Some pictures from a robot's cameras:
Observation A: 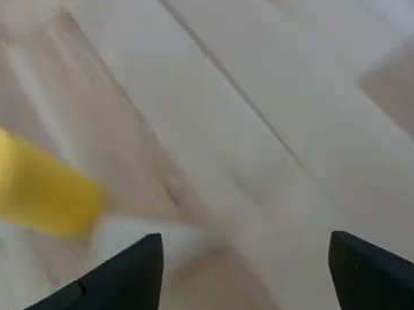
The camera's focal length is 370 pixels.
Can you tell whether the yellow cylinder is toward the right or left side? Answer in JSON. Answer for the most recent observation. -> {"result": "left"}
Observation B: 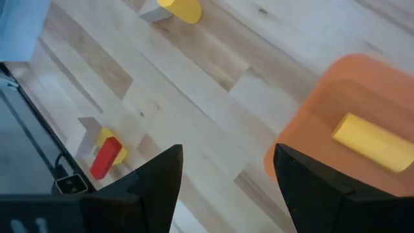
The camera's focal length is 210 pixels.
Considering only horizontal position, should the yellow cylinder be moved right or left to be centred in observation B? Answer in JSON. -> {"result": "left"}
